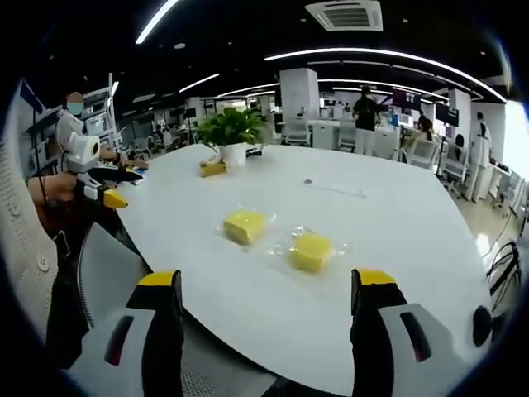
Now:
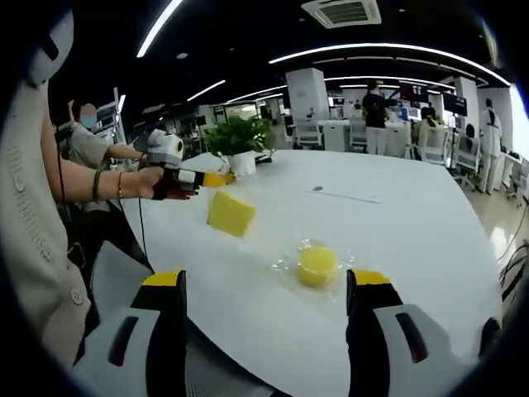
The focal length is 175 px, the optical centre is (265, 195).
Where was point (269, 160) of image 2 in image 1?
[260, 153]
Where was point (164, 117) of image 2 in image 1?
[154, 107]
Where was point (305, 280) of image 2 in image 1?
[300, 265]
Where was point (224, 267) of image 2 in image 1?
[217, 252]
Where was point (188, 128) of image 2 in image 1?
[178, 120]
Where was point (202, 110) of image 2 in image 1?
[192, 102]
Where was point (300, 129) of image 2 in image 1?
[289, 127]
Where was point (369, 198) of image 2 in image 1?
[358, 193]
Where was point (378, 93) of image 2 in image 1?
[371, 97]
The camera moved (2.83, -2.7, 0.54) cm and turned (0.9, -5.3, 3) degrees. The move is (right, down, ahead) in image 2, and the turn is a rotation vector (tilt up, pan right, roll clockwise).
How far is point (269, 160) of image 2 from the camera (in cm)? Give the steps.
Same point in image 1: (260, 153)
Lens distortion: small
Corrected for the turn = (260, 153) rotated by (-0.9, 5.3, -3) degrees = (274, 156)
Parallax in x = 274 − 269 = 5 px, too small to triangulate
Depth by eye ≈ 110.3 cm
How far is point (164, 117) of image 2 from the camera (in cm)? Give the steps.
Same point in image 1: (154, 107)
Lens distortion: too large to triangulate
Depth by eye ≈ 494.7 cm
